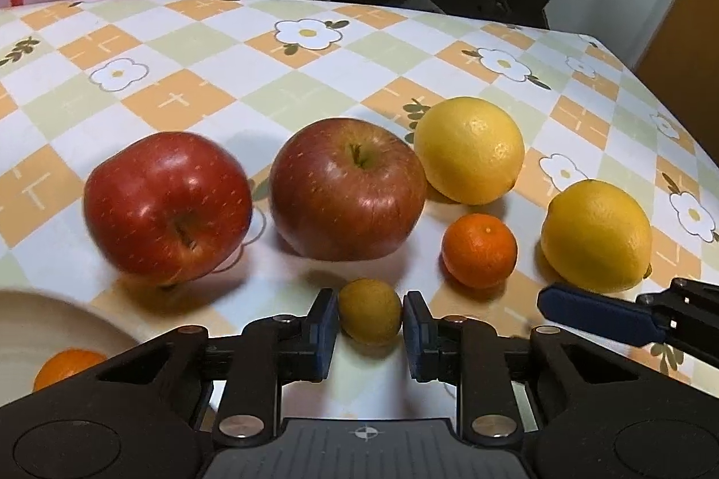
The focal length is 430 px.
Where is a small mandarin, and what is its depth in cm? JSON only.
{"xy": [479, 247], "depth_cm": 19.0}
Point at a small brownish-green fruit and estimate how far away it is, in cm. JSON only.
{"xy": [368, 303], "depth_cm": 15.2}
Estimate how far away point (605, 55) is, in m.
0.489
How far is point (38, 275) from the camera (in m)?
0.154
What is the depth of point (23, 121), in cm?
20.9
